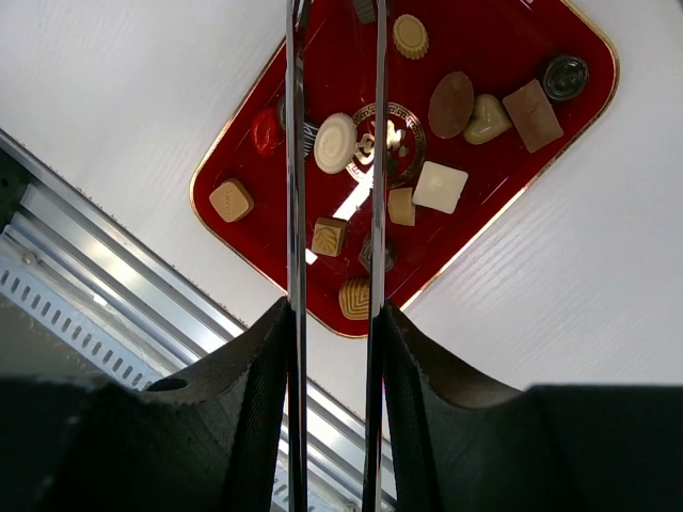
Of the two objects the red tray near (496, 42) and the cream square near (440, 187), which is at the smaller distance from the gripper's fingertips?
the cream square
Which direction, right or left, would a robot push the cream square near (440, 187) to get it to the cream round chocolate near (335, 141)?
left
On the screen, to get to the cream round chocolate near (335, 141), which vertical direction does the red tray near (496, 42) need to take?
down
